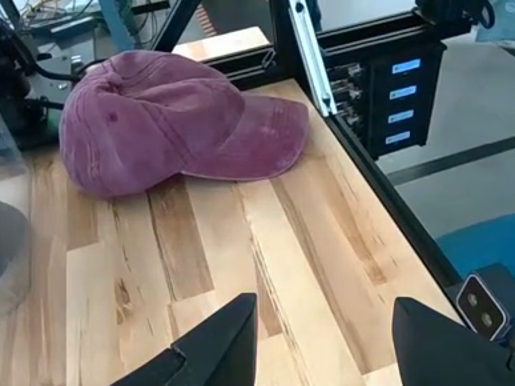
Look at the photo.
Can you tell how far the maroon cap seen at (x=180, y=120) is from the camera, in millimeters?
439 mm
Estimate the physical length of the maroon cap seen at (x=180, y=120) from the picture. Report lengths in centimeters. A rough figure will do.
26 cm
